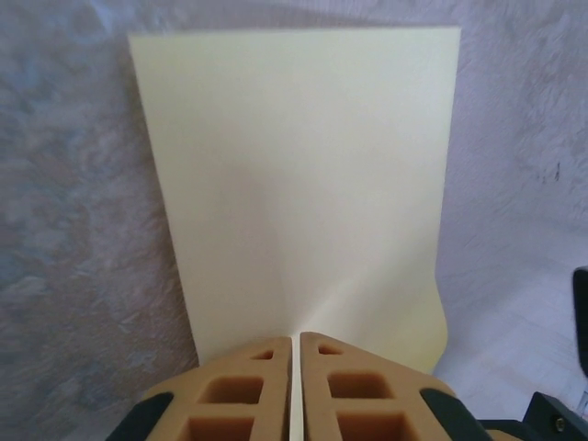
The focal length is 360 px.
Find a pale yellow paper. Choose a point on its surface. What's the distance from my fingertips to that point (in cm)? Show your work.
Where the fingertips would meet: at (293, 348), depth ≈ 9.4 cm
Pale yellow paper: at (299, 141), depth ≈ 8.5 cm
Forward = object depth - fingertip depth = 8.5 - 9.4 = -0.9 cm
Right of the fingertips ≈ 0.1 cm
Down from the fingertips ≈ -5.2 cm
Distance = √(forward² + right² + down²) = √((-0.9)² + 0.1² + (-5.2)²) = 5.3 cm
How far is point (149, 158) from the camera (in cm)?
6.6
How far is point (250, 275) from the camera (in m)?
0.088
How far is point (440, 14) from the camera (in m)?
0.101
